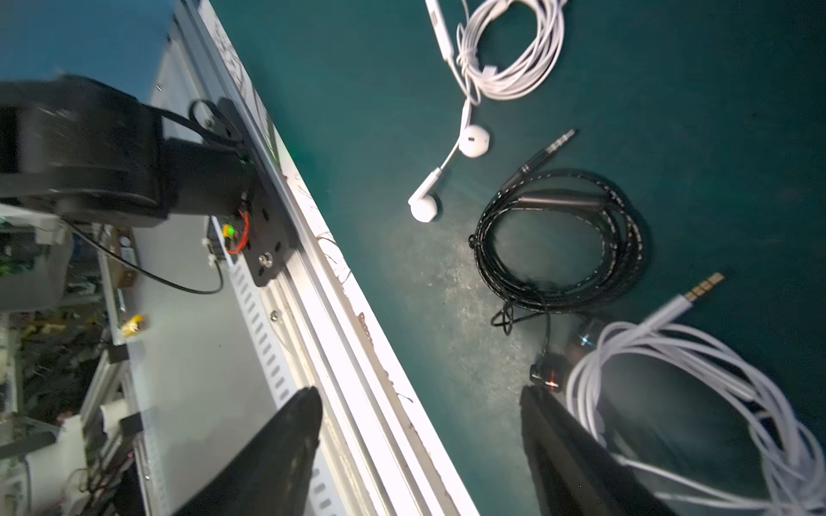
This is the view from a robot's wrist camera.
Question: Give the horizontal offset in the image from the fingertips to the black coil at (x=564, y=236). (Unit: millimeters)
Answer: From here, 76 millimeters right.

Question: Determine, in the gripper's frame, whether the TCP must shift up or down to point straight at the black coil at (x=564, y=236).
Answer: Go up.

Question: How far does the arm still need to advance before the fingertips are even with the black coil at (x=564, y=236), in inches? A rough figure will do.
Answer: 3 inches in the pointing direction.

